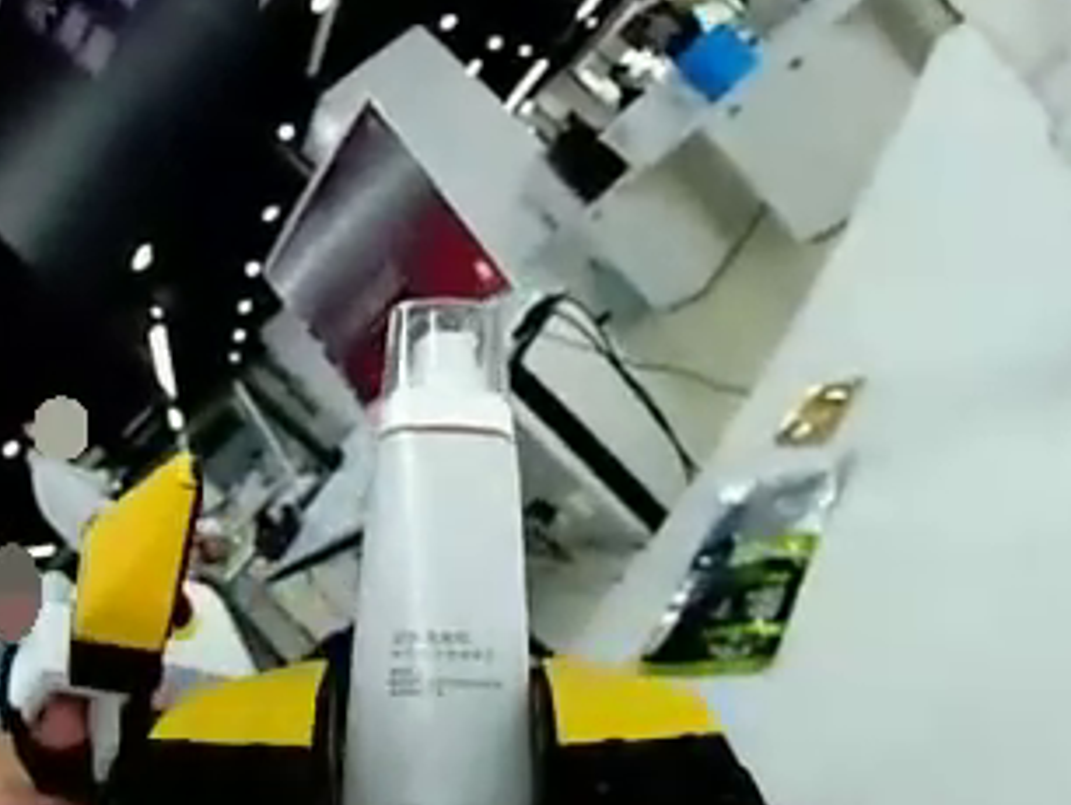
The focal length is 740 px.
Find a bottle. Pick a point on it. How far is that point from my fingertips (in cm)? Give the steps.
Where the fingertips would meet: at (494, 648), depth ~ 12.8 cm
Bottle: at (439, 789), depth ~ 9.1 cm
Ahead = object depth - fingertip depth = 9.1 - 12.8 = -3.7 cm
Right of the fingertips ~ -1.0 cm
Down from the fingertips ~ 0.7 cm
Distance = sqrt(ahead**2 + right**2 + down**2) = sqrt((-3.7)**2 + (-1.0)**2 + 0.7**2) = 3.9 cm
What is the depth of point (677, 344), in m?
3.449
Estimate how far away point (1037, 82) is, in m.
0.220
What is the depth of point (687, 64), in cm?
294.8
